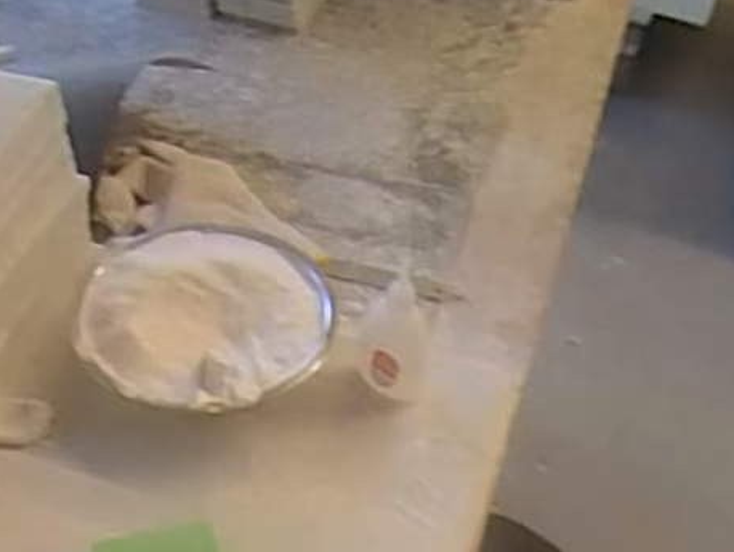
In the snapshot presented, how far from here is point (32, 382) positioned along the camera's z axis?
23.63 inches

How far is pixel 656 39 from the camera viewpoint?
2194 millimetres

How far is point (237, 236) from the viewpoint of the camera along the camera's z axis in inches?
25.89

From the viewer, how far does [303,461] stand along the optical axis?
588 millimetres

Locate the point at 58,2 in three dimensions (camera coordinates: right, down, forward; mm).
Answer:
(-260, -230, 892)

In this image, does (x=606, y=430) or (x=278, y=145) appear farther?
(x=606, y=430)

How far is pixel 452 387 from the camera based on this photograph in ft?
2.055

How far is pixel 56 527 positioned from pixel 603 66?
573mm

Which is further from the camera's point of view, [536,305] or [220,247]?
[536,305]

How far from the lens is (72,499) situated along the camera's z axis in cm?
55.8

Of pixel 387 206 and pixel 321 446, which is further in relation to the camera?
pixel 387 206

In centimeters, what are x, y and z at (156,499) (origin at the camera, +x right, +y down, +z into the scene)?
(-11.3, 12.0, 56.3)

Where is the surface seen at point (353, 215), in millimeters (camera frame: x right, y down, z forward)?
(-10, -43, 758)

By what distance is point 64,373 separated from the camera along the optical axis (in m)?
0.605

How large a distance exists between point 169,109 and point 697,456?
1127mm

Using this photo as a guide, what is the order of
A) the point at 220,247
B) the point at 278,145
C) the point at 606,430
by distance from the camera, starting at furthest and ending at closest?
the point at 606,430 → the point at 278,145 → the point at 220,247

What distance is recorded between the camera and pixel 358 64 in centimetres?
88.3

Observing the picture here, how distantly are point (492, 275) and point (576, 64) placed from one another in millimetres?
269

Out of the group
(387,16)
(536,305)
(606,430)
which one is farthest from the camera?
(606,430)

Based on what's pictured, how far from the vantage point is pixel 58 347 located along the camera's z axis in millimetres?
615

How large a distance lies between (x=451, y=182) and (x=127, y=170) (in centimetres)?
23.8

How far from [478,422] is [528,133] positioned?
307mm

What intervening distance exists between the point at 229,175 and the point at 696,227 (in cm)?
132.7
